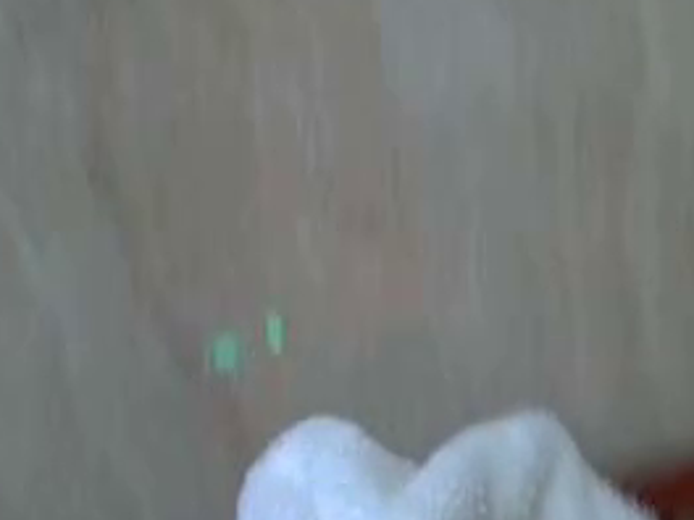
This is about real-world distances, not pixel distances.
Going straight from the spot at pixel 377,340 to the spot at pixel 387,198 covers 47 mm.
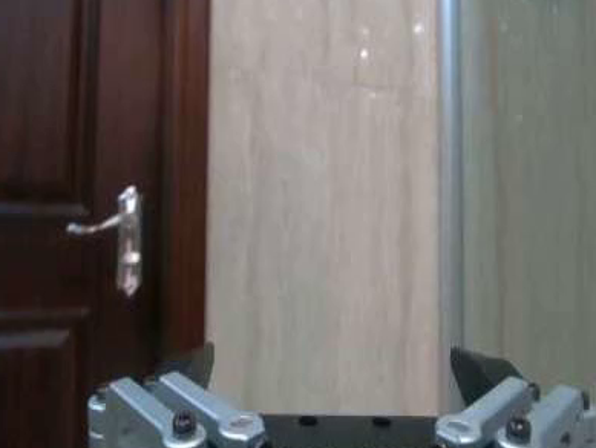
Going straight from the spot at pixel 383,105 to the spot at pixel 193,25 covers 383 mm.
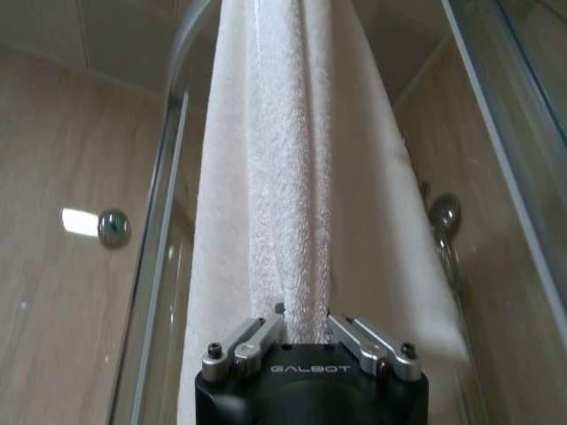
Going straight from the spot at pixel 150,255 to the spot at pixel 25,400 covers 484 mm.
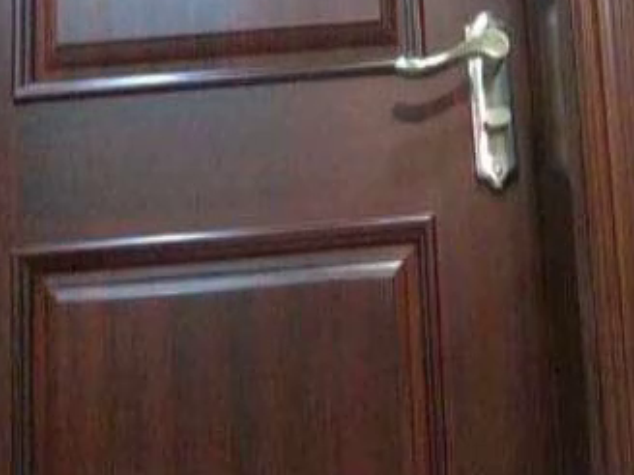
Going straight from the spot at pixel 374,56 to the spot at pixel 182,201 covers 229 mm.
